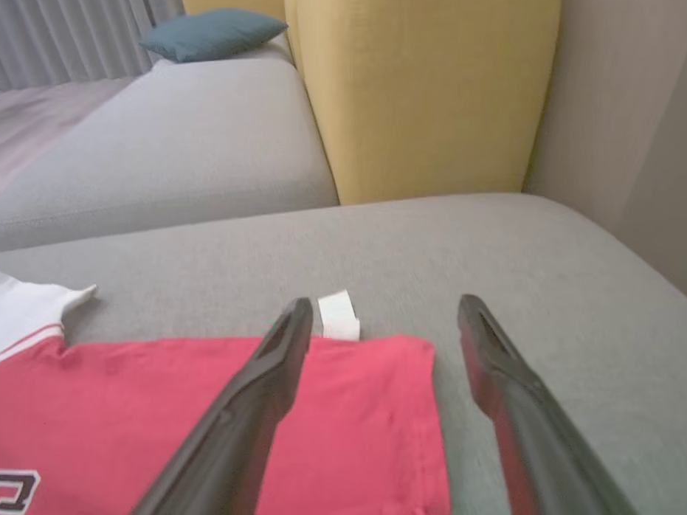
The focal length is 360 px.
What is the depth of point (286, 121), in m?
0.774
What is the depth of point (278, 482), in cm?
18.9
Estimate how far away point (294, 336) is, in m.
0.091
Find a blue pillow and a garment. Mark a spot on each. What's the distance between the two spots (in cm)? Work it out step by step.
Blue pillow: pixel (206, 36), depth ≈ 134.5 cm
Garment: pixel (46, 434), depth ≈ 20.1 cm
Offset across the image ≈ 110.5 cm
Depth offset = 134.5 − 20.1 = 114.4 cm
Total distance = √(offset across the image² + depth offset²) = √(110.5² + 114.4²) = 159.1 cm
